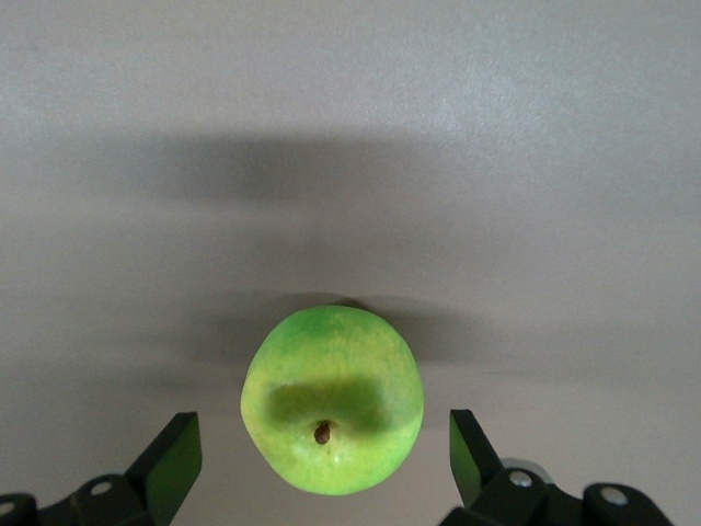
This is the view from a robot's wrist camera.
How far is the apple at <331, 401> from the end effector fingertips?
It measures 0.7 centimetres.
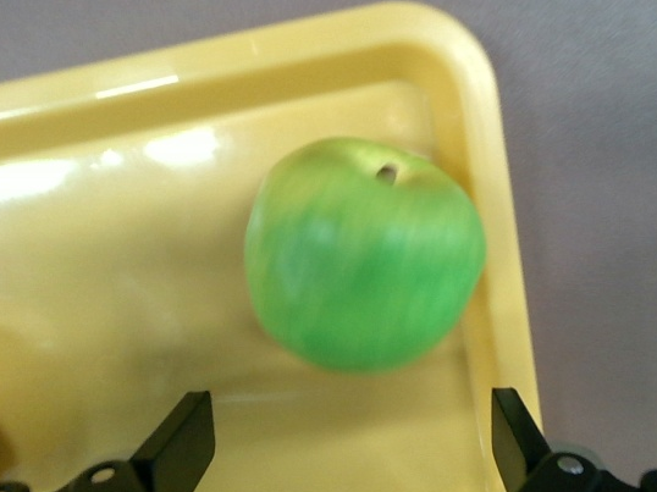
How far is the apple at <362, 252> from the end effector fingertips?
It measures 5.9 centimetres.
